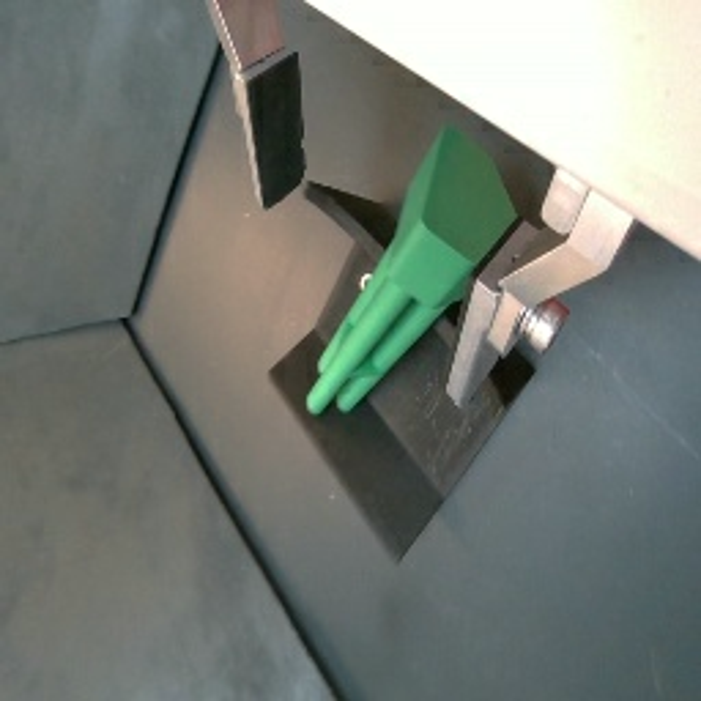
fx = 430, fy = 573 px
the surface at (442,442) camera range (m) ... 0.25
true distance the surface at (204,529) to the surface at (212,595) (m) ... 0.04
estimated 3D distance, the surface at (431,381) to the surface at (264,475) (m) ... 0.16
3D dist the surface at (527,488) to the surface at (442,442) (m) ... 0.05
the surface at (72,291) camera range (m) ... 0.40
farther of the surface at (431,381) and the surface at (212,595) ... surface at (212,595)
